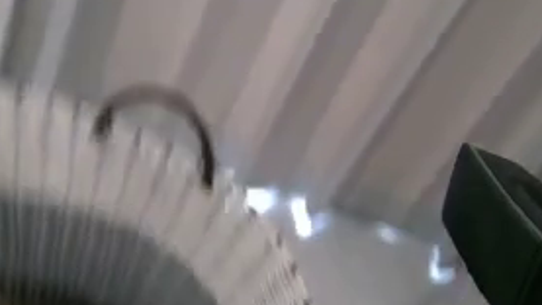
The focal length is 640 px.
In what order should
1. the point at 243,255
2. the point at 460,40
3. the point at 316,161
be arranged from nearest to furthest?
the point at 243,255, the point at 460,40, the point at 316,161

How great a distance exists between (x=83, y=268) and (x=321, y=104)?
732mm

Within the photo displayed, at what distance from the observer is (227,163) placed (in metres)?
1.501

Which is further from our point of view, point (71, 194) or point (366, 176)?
point (366, 176)

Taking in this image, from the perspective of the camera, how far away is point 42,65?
128.1 centimetres

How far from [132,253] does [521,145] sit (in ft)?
3.326

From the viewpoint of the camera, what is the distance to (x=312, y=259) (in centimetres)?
144.4

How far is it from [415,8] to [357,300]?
24.16 inches

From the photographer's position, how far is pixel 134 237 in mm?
782

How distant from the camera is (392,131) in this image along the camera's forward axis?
1.479 metres

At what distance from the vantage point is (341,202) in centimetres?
158.9

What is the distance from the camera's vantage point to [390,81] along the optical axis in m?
1.367

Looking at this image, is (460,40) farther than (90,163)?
Yes

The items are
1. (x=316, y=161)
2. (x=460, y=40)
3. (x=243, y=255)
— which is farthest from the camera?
(x=316, y=161)

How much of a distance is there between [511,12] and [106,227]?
3.023 feet

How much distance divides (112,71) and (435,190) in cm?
80.6

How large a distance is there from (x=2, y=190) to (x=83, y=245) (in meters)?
0.127

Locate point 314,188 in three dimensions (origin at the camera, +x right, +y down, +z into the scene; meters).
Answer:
(0.094, 0.088, 1.541)

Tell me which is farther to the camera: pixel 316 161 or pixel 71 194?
pixel 316 161

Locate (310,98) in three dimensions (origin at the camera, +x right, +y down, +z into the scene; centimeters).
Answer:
(7.6, -11.3, 139.0)

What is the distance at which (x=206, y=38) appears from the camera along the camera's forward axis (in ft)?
4.347

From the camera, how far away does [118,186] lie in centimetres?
73.9

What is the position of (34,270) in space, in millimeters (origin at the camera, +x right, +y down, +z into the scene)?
(-325, 162, 825)
